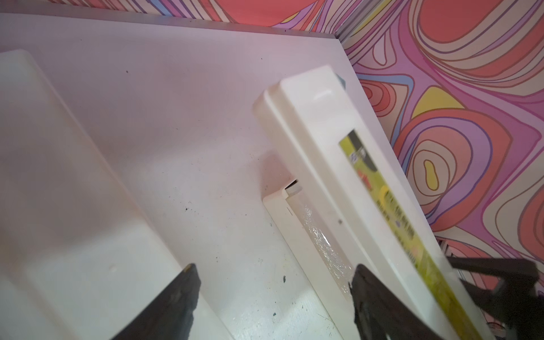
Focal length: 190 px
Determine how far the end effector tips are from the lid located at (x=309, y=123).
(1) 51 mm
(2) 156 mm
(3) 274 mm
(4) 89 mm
4
